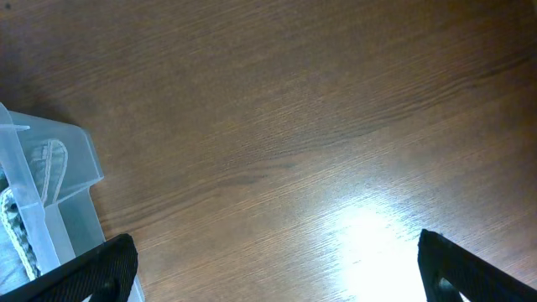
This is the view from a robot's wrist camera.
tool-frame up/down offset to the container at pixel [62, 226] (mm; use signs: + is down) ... 70
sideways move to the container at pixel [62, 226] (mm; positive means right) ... -159
